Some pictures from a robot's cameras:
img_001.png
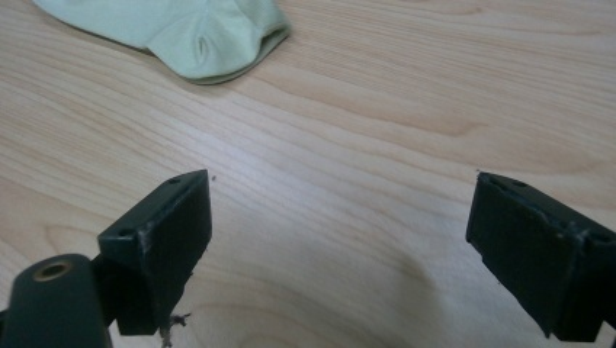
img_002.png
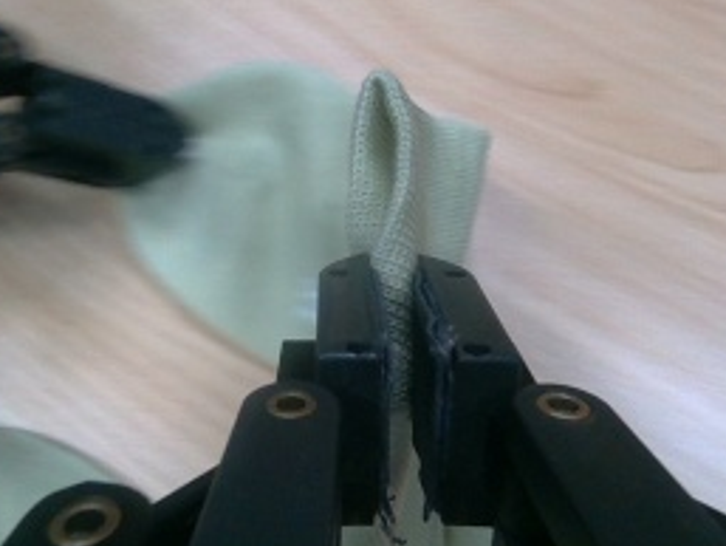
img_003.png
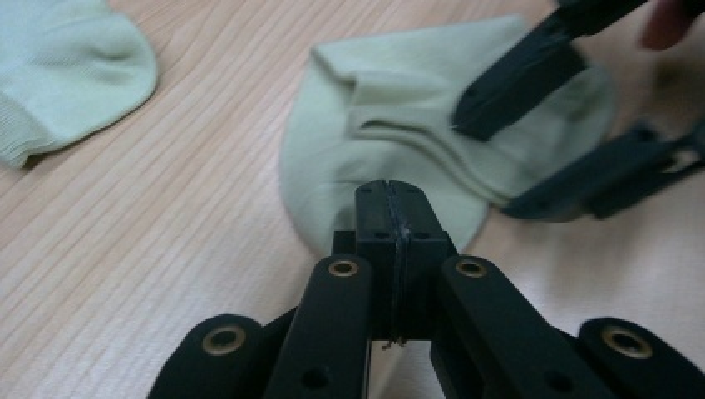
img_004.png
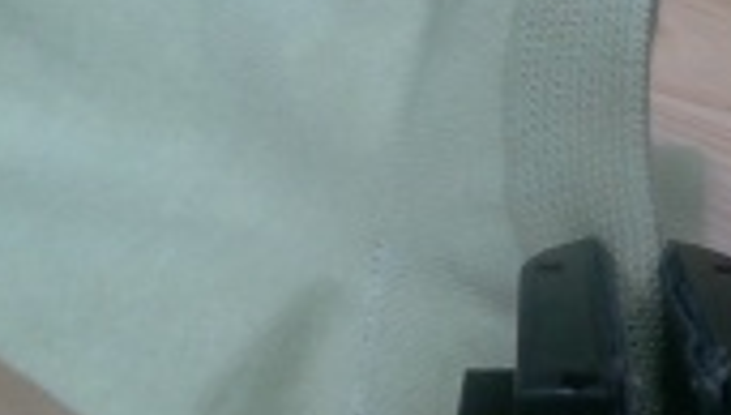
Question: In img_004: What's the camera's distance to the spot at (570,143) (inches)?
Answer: ~4.0 inches.

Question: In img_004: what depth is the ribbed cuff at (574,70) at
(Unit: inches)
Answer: ~4.1 inches.

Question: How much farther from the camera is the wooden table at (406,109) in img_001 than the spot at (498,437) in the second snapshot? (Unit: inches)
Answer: 3.2 inches.

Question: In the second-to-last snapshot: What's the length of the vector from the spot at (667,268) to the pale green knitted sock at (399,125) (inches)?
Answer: ~3.7 inches.

